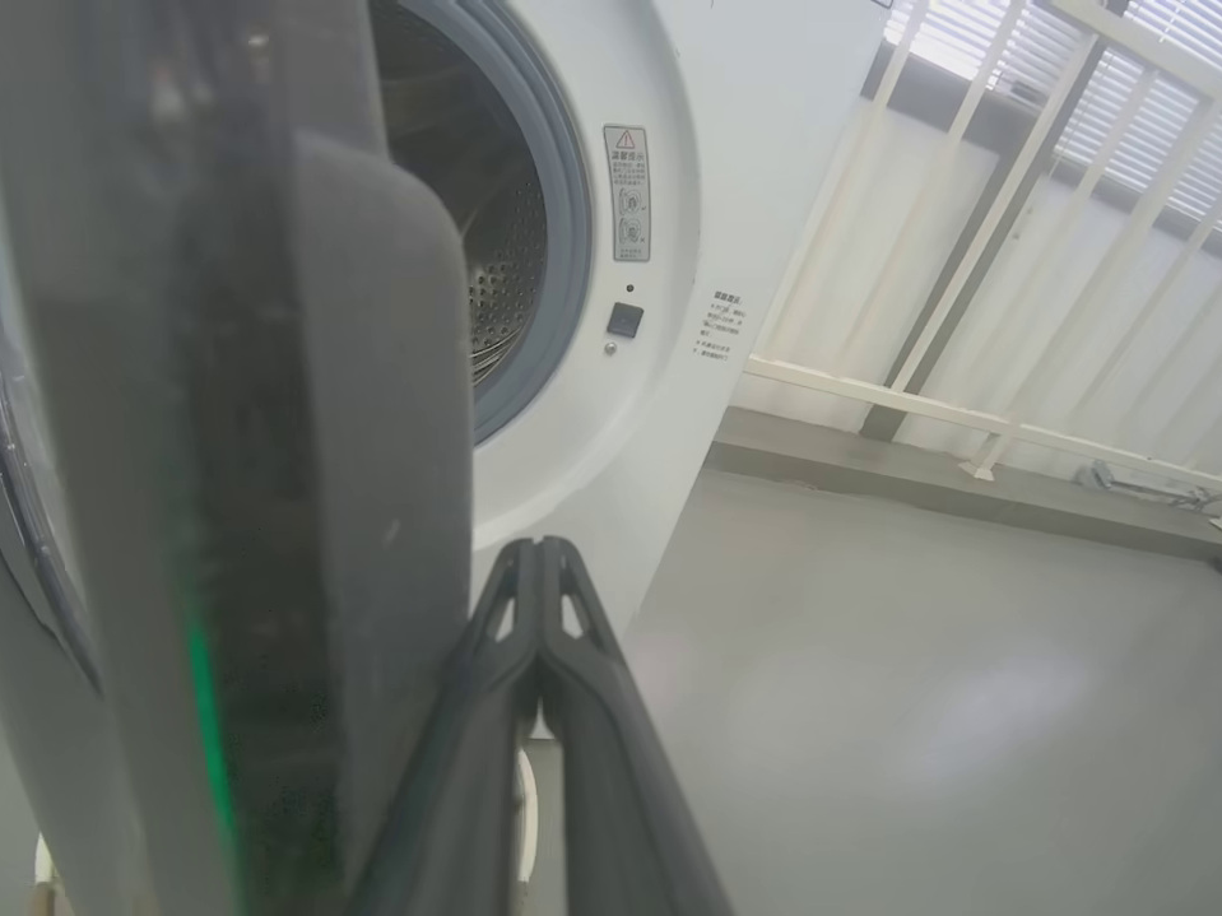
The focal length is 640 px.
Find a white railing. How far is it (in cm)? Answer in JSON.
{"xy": [1169, 61], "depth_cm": 105.0}
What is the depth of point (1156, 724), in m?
0.929
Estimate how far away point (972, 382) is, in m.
1.418
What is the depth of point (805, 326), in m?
1.376
